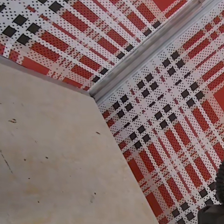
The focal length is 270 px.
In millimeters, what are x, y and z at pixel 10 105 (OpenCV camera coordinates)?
(-171, -5, 615)

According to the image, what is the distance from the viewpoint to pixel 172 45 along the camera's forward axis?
84.9cm

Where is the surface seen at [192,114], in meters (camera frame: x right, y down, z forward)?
(0.224, 0.001, 0.776)

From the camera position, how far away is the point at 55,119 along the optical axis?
68.8cm

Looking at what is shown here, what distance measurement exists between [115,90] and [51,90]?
234mm

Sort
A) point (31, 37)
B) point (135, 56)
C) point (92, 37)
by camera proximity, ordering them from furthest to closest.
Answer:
point (135, 56) > point (92, 37) > point (31, 37)

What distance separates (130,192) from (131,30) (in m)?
0.411

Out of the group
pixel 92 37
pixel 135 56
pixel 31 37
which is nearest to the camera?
pixel 31 37

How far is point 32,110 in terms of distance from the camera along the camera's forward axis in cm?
65.4

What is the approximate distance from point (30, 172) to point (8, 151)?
4.4 centimetres

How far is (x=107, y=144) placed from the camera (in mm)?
783

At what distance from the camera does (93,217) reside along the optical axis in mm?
561

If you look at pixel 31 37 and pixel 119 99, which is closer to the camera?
pixel 31 37

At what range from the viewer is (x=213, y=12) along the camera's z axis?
790mm

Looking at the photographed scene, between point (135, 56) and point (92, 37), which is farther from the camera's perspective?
point (135, 56)

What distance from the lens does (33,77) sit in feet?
2.392

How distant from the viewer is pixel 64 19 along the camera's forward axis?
0.739m

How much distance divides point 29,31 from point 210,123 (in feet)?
1.515

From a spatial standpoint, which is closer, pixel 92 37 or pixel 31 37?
pixel 31 37

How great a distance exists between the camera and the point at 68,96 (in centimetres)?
79.1

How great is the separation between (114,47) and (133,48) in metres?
0.059

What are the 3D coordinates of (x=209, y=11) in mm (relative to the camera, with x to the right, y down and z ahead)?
(276, -274, 798)

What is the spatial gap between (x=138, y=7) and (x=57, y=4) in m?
0.188
